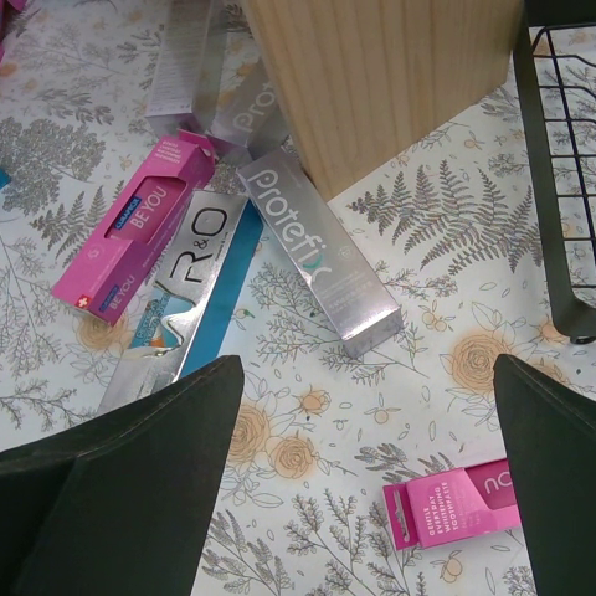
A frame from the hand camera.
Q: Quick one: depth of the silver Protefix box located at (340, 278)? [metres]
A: 0.327
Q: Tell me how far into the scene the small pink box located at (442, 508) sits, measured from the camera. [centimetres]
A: 26.9
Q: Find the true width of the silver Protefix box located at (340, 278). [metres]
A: 0.041
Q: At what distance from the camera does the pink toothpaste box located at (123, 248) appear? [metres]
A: 0.366
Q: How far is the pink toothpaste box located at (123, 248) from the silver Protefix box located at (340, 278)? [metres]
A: 0.173
